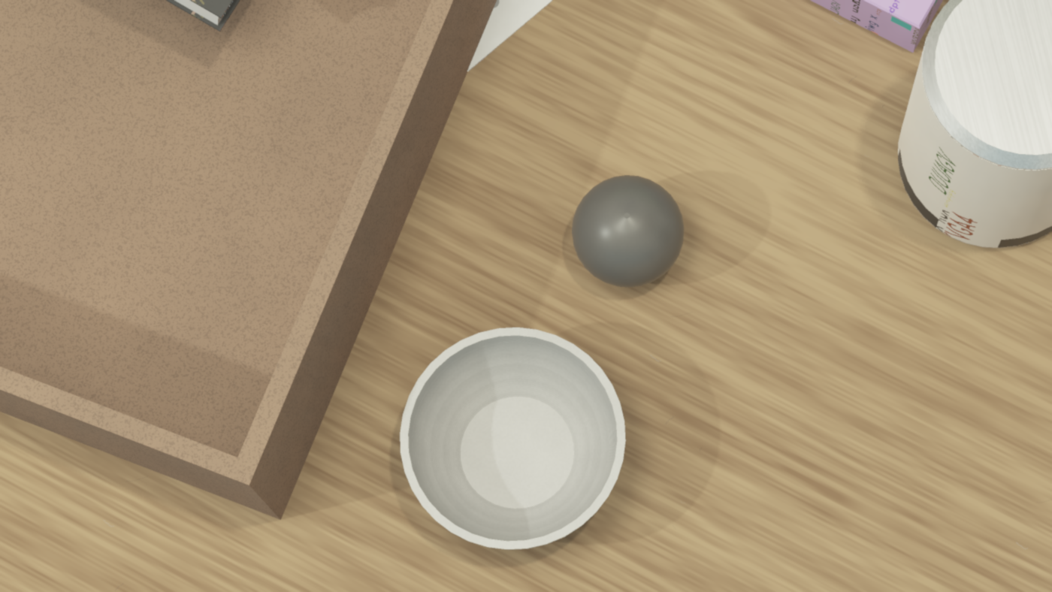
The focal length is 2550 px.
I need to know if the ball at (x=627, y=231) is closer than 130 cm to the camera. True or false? True.
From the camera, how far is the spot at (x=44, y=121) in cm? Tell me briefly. Estimated at 101.6 cm.
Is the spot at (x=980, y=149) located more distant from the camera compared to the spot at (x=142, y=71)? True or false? False.
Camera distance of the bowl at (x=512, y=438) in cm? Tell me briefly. It's roughly 97.2 cm from the lens.
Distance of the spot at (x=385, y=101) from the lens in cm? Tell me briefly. About 101.0 cm from the camera.
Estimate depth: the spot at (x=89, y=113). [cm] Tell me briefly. Depth: 101.6 cm.
